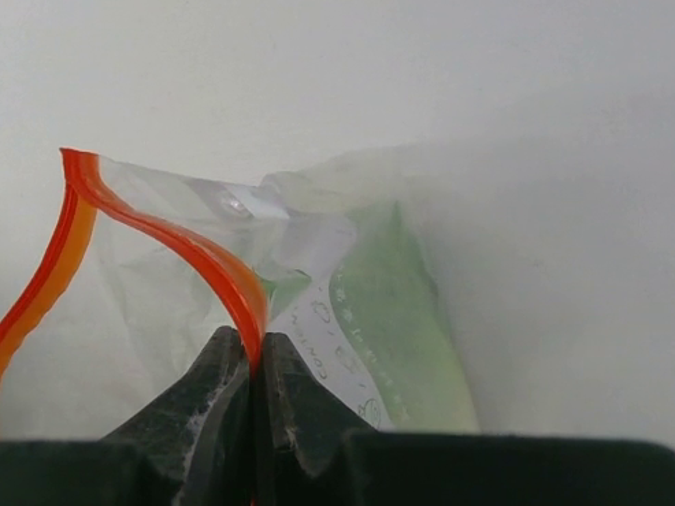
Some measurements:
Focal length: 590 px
line length the surface at <563, 52> to the surface at <566, 133> ... 0.06 m.
point-to-point distance the surface at <674, 73>–the surface at <452, 164> ... 0.15 m.
the surface at <674, 73> distance from viewpoint ... 0.40 m.
estimated depth of the surface at <452, 164> ... 0.41 m.
